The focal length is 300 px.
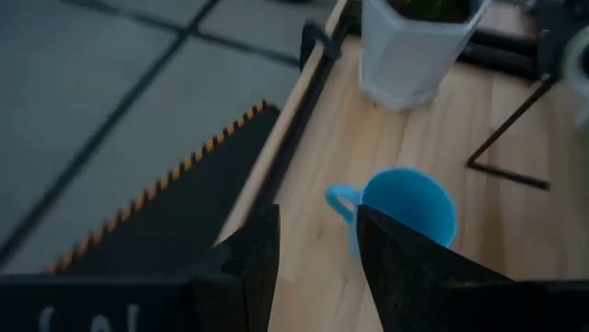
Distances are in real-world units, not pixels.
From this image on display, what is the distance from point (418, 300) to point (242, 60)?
1.766 metres

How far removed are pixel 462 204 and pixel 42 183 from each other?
64.51 inches

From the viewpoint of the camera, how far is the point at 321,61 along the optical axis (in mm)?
461

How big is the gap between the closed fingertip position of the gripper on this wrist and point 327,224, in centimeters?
24.5

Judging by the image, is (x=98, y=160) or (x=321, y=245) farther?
(x=98, y=160)

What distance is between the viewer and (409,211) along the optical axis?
29.9 cm

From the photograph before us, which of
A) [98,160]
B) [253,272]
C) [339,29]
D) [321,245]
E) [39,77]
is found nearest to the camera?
[253,272]

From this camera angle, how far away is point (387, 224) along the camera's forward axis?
0.287ft

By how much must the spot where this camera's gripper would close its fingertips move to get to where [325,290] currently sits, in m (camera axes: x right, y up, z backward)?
(0.020, -0.109, -0.204)

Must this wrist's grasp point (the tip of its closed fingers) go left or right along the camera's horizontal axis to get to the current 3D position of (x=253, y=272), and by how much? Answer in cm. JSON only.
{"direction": "left", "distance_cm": 1.9}

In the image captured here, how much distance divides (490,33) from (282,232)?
471mm

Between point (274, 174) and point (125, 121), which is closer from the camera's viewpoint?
point (274, 174)

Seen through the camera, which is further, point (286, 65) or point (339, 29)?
point (286, 65)

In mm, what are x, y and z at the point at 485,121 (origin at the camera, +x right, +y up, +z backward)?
(270, 68, -424)

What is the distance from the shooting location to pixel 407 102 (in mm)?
410

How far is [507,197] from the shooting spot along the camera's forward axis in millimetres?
368

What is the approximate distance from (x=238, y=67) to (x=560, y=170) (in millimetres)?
1534

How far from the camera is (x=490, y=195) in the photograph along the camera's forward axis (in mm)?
369

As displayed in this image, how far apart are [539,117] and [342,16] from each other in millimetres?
339

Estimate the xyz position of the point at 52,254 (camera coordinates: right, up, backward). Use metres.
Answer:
(-0.967, -0.341, -1.169)

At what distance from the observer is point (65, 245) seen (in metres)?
1.188

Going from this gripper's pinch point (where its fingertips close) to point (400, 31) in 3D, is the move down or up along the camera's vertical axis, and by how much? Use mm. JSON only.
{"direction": "up", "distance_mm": 169}

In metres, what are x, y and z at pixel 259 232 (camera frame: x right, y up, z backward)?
(-0.010, -0.017, -0.081)

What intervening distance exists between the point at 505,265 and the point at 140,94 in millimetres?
1684

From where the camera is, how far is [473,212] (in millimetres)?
358

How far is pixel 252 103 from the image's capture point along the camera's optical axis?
1533mm

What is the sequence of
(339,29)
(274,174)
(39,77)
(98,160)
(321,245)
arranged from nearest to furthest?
1. (321,245)
2. (274,174)
3. (339,29)
4. (98,160)
5. (39,77)
